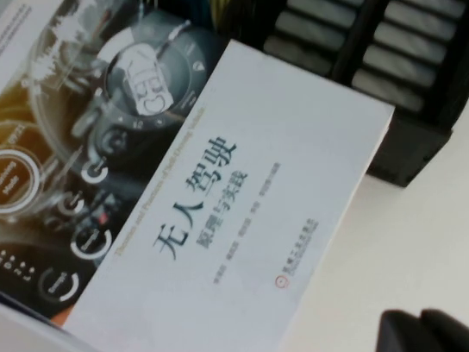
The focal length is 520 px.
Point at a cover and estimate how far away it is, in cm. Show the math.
Pixel: (146, 179)
Endpoints: (60, 324), (203, 30)
Span in pixels = √((203 - 60)² + (324 - 30)²) = 327 px
Real span ≈ 18.9 cm
Distance from the camera = focal length · real span / span in pixels = 520 · 18.9 / 327 = 30.1 cm
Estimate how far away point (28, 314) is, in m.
0.27
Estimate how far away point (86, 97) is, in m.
0.31
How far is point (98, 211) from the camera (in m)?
0.29
